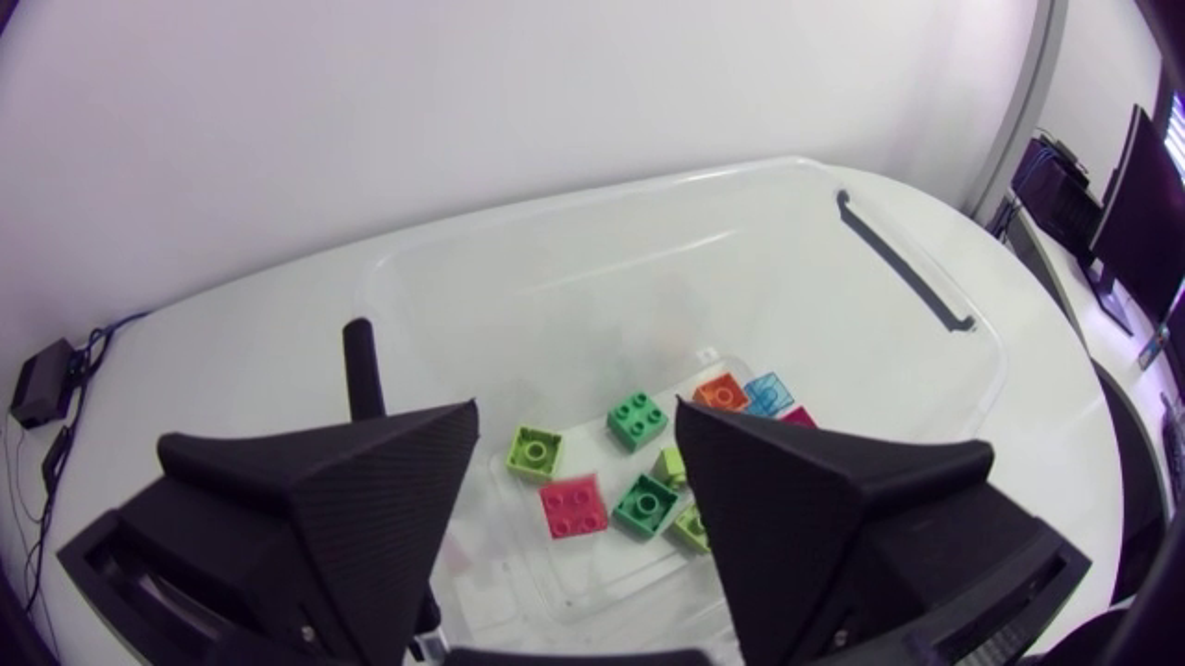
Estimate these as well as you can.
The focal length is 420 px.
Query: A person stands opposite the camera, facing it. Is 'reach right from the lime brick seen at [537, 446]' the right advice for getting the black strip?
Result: No.
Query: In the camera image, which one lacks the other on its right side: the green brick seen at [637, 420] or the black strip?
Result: The black strip.
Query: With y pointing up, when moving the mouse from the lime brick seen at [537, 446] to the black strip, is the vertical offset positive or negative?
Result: Positive.
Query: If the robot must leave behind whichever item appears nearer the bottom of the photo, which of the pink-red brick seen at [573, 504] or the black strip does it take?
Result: The black strip.
